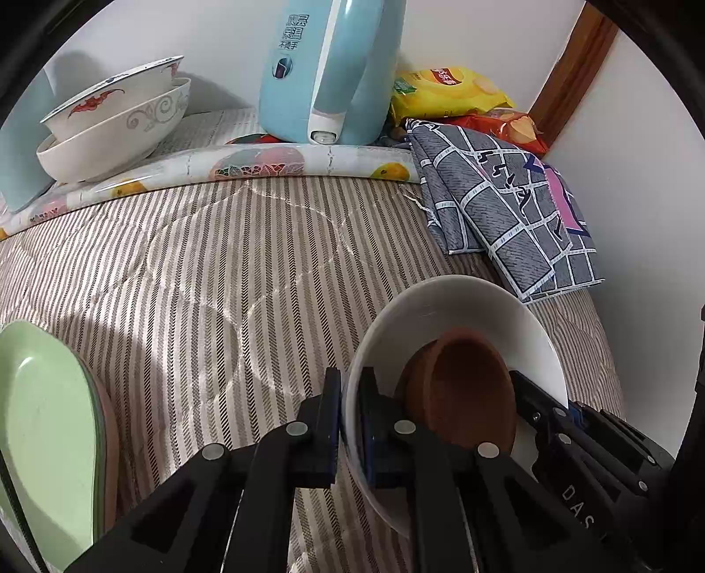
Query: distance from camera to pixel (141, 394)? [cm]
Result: 11.6 centimeters.
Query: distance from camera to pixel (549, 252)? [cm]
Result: 22.4 centimeters.
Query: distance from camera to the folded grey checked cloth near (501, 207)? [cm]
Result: 17.2 centimeters.
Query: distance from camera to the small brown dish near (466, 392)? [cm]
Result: 12.4 centimeters.
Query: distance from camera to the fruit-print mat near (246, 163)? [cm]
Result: 19.0 centimeters.
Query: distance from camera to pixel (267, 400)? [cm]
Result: 13.6 centimeters.
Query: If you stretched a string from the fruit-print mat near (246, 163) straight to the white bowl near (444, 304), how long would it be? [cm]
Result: 18.6 centimeters.
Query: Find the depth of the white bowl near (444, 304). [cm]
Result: 12.8 centimeters.
